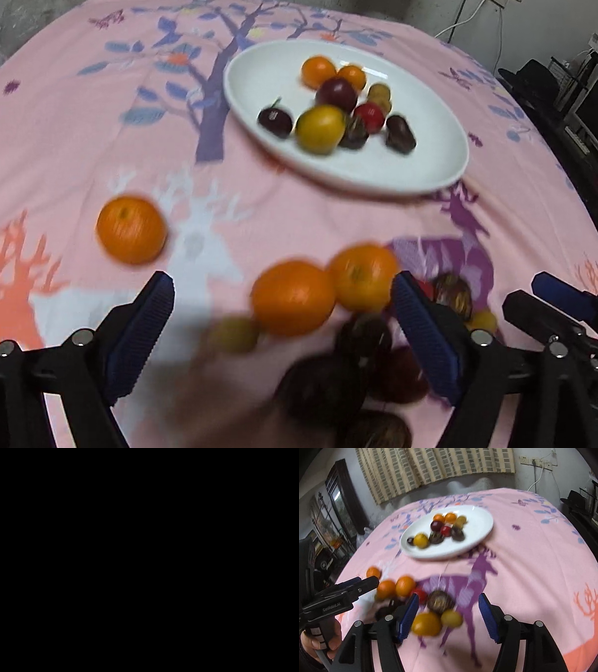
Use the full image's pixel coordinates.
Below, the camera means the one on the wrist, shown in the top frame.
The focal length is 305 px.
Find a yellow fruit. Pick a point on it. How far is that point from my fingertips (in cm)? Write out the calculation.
Where the fingertips would meet: pixel (280, 274), depth ≈ 13.1 cm
Yellow fruit: pixel (320, 129), depth ≈ 23.0 cm
Ahead = object depth - fingertip depth = 23.0 - 13.1 = 9.9 cm
Right of the fingertips ≈ 3.1 cm
Down from the fingertips ≈ -8.6 cm
Total distance = √(ahead² + right² + down²) = √(9.9² + 3.1² + (-8.6)²) = 13.5 cm
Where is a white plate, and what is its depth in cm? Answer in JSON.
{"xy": [444, 127], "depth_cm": 30.4}
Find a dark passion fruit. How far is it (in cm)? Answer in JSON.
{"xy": [400, 132], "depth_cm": 26.3}
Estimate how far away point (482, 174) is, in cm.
29.6
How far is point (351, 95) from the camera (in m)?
0.274
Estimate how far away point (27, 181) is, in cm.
17.8
